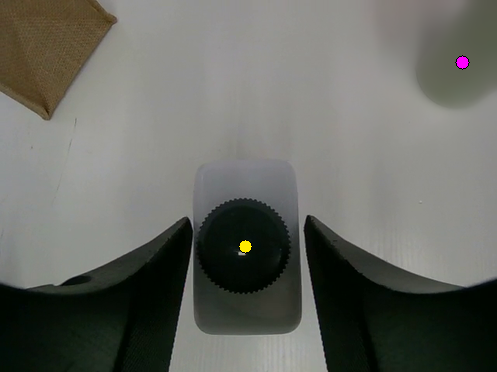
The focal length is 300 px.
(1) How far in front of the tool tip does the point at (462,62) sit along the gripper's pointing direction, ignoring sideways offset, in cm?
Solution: 14.0 cm
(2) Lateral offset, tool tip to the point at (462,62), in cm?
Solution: 16.5 cm to the right
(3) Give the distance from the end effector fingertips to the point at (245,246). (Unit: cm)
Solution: 2.3 cm
